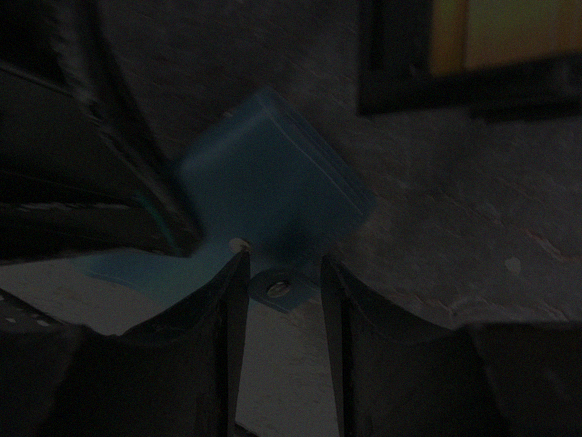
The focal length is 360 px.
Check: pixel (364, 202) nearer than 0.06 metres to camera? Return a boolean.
False
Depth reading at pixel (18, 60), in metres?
0.073 metres.
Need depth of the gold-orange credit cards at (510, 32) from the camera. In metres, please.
0.134 metres.
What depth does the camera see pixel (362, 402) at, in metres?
0.073 metres.
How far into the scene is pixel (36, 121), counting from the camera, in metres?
0.087 metres.
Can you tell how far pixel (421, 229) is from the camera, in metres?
0.168 metres.
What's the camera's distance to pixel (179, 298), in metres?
0.160 metres.
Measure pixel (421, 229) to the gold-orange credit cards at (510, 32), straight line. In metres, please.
0.086 metres.
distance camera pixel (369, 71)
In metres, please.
0.123 metres.
